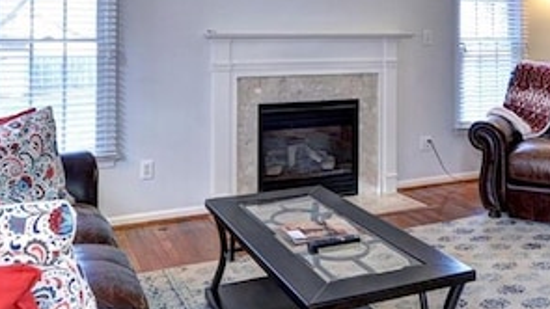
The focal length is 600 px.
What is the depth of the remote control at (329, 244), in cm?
225.2
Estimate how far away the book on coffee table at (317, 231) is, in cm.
236.3
